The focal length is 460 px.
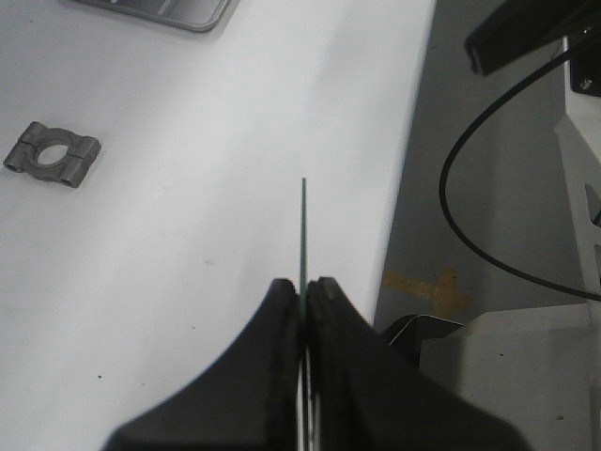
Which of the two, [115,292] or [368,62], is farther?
[368,62]

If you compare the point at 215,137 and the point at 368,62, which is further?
the point at 368,62

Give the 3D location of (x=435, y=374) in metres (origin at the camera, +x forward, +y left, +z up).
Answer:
(0.786, -0.226, -0.283)

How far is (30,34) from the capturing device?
0.388 metres

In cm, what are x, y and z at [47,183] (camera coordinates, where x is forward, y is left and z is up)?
(32.4, 17.6, 1.6)

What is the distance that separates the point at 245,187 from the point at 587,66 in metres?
0.313

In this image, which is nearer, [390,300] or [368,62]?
[368,62]

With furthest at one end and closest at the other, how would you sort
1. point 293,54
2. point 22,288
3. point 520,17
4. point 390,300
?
1. point 390,300
2. point 293,54
3. point 22,288
4. point 520,17

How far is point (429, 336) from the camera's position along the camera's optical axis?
0.880 meters

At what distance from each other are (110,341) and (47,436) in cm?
5.6

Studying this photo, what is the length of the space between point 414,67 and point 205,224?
0.229 m

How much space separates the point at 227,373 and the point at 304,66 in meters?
0.357

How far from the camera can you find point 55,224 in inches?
12.22

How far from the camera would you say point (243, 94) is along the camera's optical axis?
37.7 cm

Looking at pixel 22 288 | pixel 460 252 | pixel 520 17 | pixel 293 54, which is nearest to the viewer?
pixel 520 17

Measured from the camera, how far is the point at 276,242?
317 mm

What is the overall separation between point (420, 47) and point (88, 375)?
36.4 cm

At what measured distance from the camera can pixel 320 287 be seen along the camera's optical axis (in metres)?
0.108

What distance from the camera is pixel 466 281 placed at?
1100 millimetres

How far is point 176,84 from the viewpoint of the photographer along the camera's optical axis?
1.235ft

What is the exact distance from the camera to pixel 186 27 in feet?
1.321

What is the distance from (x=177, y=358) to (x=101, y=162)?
0.153 meters

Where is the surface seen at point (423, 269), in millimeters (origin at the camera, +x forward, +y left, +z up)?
(1109, -291, -150)
